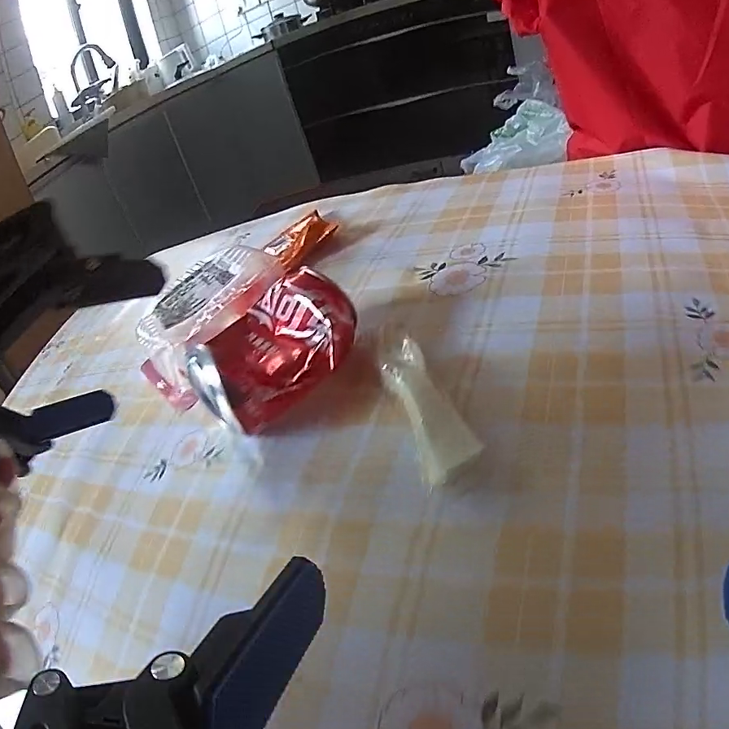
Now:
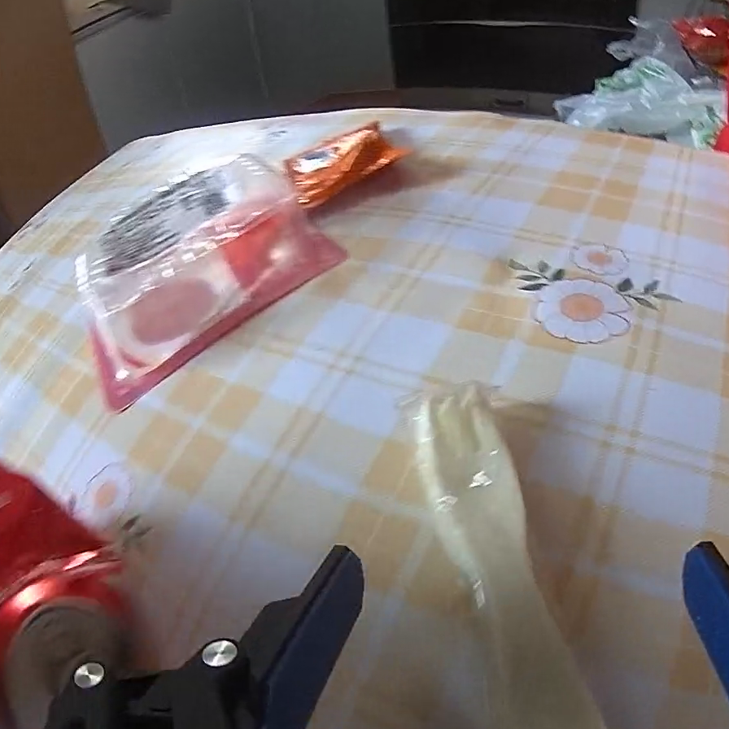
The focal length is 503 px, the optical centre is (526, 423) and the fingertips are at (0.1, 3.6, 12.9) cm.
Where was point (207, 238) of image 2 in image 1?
[226, 296]
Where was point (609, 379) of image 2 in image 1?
[475, 306]
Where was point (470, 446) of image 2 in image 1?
[397, 345]
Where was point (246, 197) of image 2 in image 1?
[245, 269]
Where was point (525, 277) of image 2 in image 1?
[423, 273]
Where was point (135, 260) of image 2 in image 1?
[182, 318]
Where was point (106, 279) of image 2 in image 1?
[166, 330]
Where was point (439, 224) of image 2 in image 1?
[369, 261]
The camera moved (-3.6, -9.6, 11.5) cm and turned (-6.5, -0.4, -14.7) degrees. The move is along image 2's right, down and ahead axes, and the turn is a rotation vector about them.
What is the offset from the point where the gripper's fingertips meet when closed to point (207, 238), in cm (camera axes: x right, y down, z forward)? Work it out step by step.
Same point in image 1: (226, 296)
Lens distortion: too large to triangulate
Estimated depth ≈ 18.6 cm
Right of the camera ≈ -14.7 cm
Down from the camera ≈ -8.5 cm
From the fingertips = (right, down, depth) - fingertips = (-14.7, -8.5, 18.6) - (0.1, 3.6, 12.9) = (-14.8, -12.1, 5.7) cm
Between the fingers? no
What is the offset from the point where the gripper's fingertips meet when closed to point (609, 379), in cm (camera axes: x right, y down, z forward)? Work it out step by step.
Same point in image 1: (475, 306)
Lens distortion: small
With the camera's turn undone = (475, 306) rotated by (6.5, 0.4, 14.7) degrees = (517, 236)
Parallax in y = 236 - 379 = -143 px
Pixels from centre = 236 - 423 = -187 px
Depth = (focal length × move down - pixels from centre × move ahead) / parallax = (503 × (-9.6) - (-187) × 11.5) / (-143) = (-4828.8 - (-2150.5)) / (-143) = -2678.3 / (-143) = 18.7 cm
Right of the camera = (x - centre x) × depth / focal length = (609 - 526) × 18.7 / 503 = 3.1 cm
Down from the camera = (y - centre y) × depth / focal length = (379 - 423) × 18.7 / 503 = -1.6 cm
From the fingertips = (right, down, depth) - fingertips = (3.1, -1.6, 18.7) - (0.1, 3.6, 12.9) = (3.0, -5.2, 5.8) cm
Between the fingers? no
